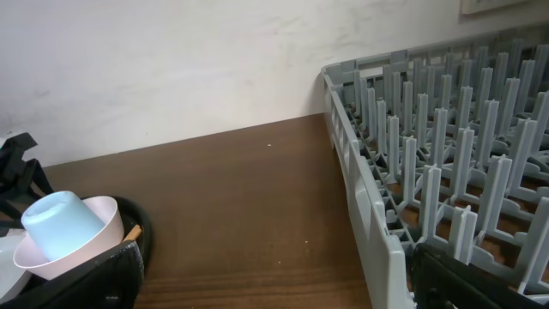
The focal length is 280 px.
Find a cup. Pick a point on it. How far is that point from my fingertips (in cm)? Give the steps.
Where the fingertips would meet: pixel (271, 255), depth ~ 9.5 cm
Cup: pixel (62, 223), depth ~ 32.4 cm
Ahead = object depth - fingertip depth = 32.4 - 9.5 = 22.9 cm
Right of the fingertips ~ -24.6 cm
Down from the fingertips ~ 4.8 cm
Total distance = sqrt(ahead**2 + right**2 + down**2) = sqrt(22.9**2 + (-24.6)**2 + 4.8**2) = 34.0 cm
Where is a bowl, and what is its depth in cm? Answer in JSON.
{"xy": [31, 261], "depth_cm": 32.4}
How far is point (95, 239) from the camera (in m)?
0.329
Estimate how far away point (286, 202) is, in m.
0.379
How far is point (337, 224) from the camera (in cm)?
32.6
